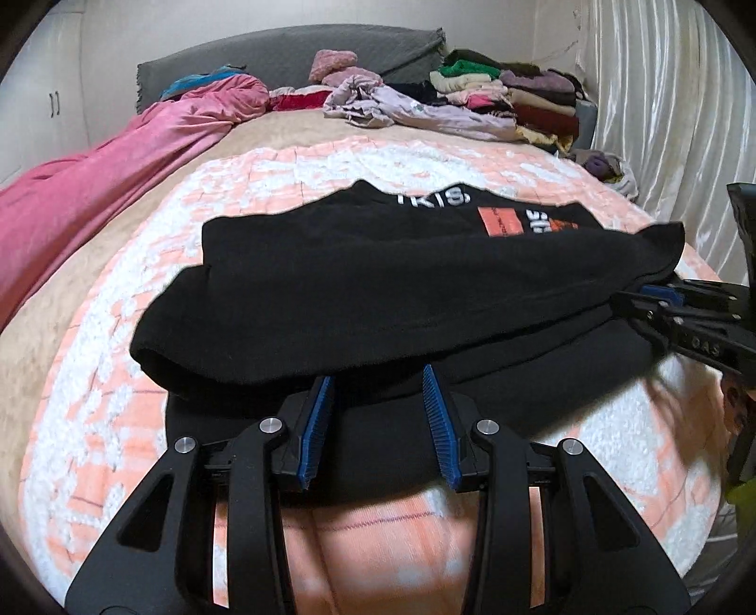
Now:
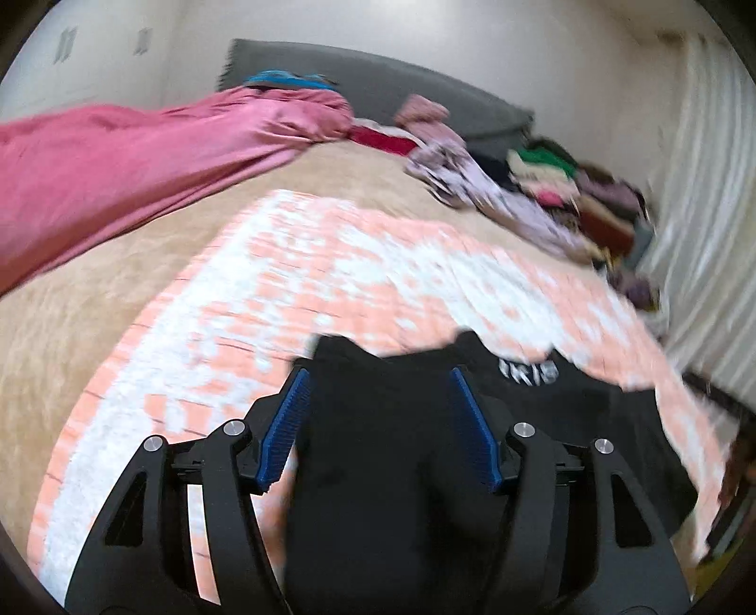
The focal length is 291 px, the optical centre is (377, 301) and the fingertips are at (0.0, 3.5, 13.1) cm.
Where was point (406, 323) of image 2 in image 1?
[308, 198]
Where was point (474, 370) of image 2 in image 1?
[364, 202]
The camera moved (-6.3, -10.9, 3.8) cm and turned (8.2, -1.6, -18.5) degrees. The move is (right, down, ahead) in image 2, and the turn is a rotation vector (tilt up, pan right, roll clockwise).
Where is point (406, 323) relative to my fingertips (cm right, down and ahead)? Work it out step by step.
Same point in image 1: (308, 198)
Lens distortion: too large to triangulate
Estimated depth ≈ 28.4 cm
Right of the camera = (x - centre x) * depth / focal length = (406 - 377) * 28.4 / 291 = 2.8 cm
Down from the camera = (y - centre y) * depth / focal length = (323 - 301) * 28.4 / 291 = 2.1 cm
Offset = (right, down, depth) - fingertips = (2.8, 2.1, 28.4) - (0.0, 3.5, 13.1) = (2.8, -1.4, 15.3) cm
Would the fingertips close on that exact spot? no
